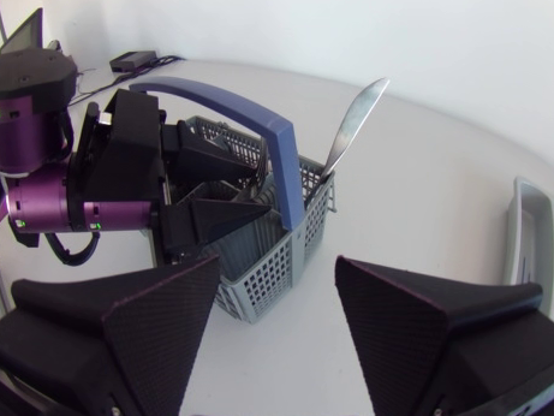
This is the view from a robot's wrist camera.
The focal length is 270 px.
Question: Camera distance of the spot at pixel <117, 220>? (Unit: m) Tell me briefly.
Answer: Around 0.156 metres.

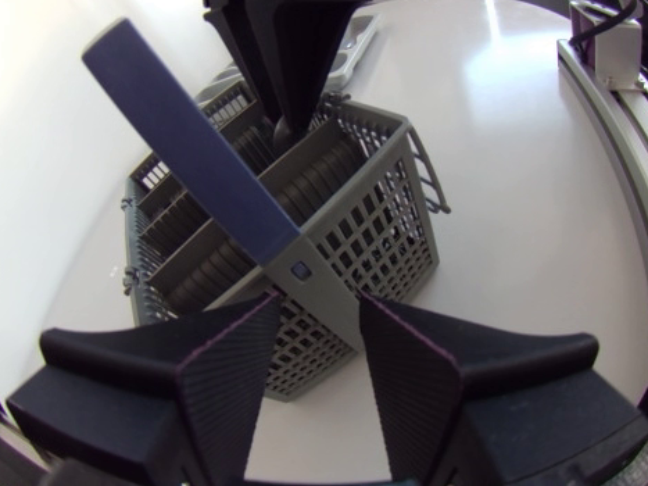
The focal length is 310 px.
Question: Camera distance of the spot at pixel <405, 211>? (Unit: m) Tell me briefly.
Answer: Around 0.143 metres.

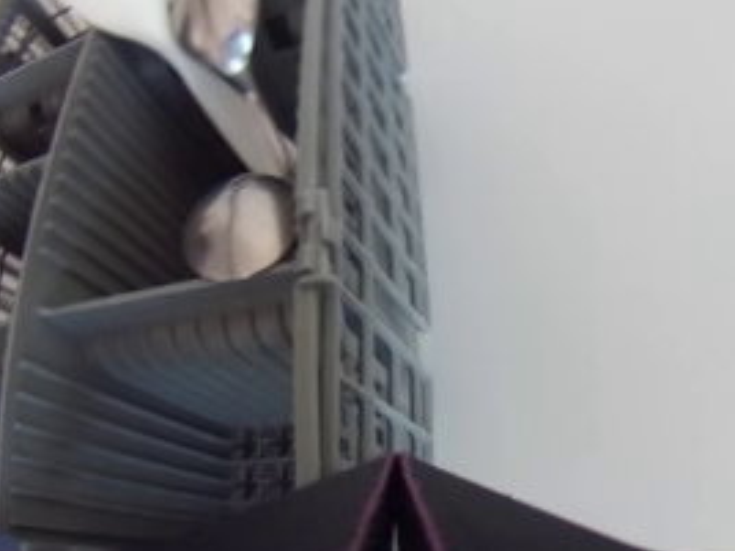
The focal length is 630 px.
Question: Camera distance of the spot at pixel <481, 157>? (Unit: m) Tell me briefly.
Answer: Around 0.250 metres.

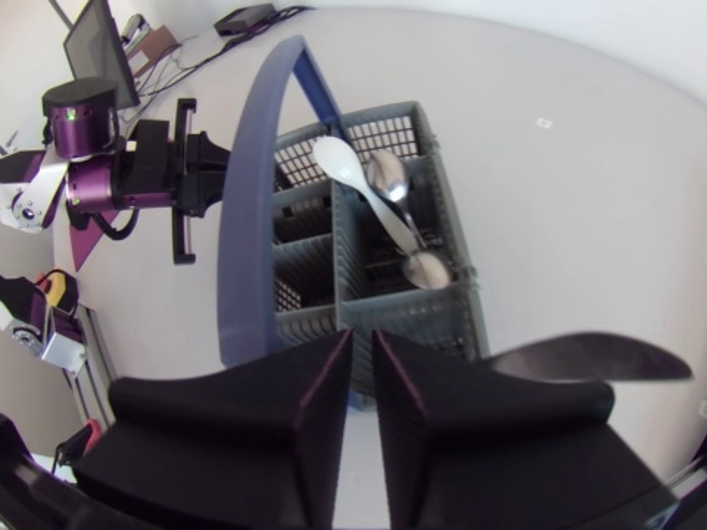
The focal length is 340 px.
Question: Camera distance of the spot at pixel <517, 34>? (Unit: m) Tell me briefly.
Answer: Around 0.448 metres.

